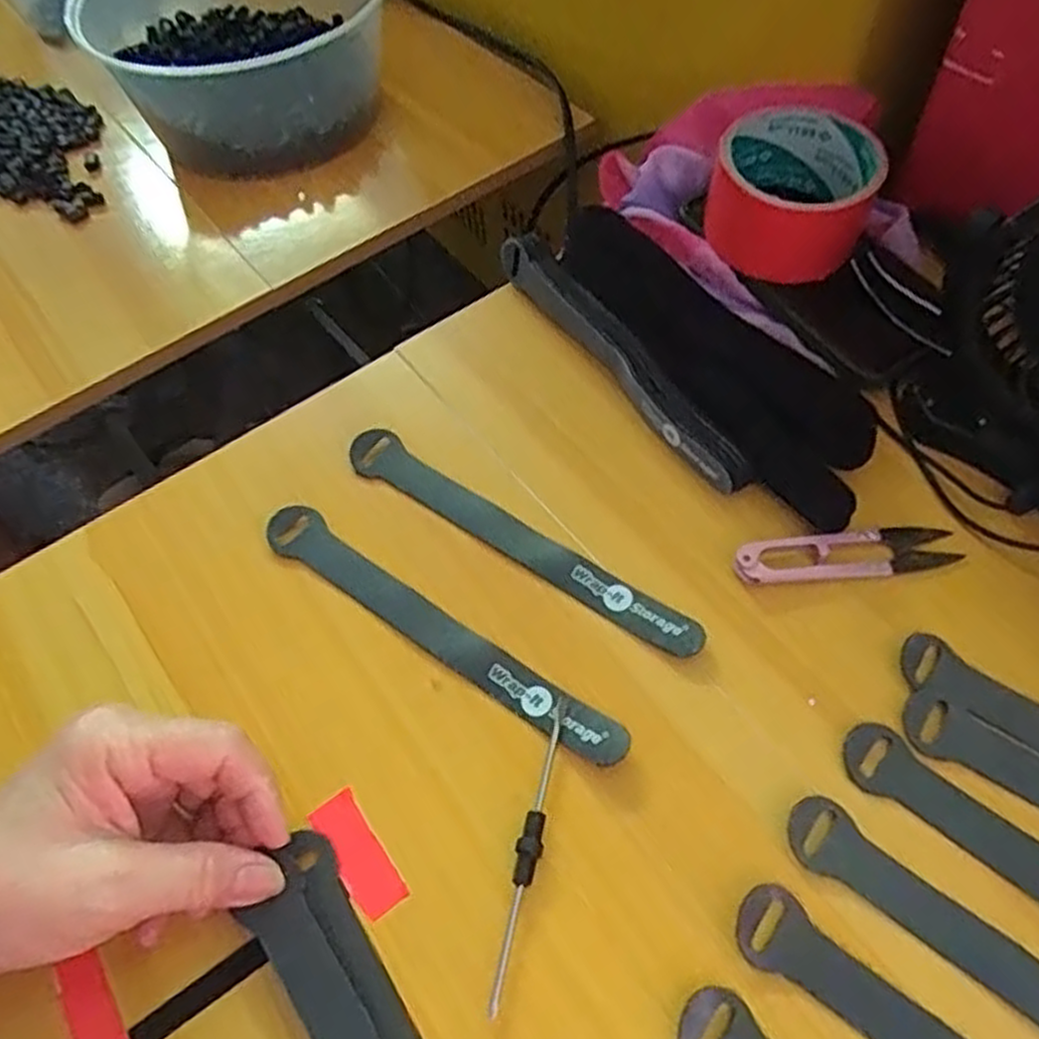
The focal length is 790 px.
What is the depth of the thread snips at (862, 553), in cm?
36.0
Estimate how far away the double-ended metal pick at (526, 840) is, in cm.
30.1
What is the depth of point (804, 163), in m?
0.407
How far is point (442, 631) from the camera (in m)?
0.348
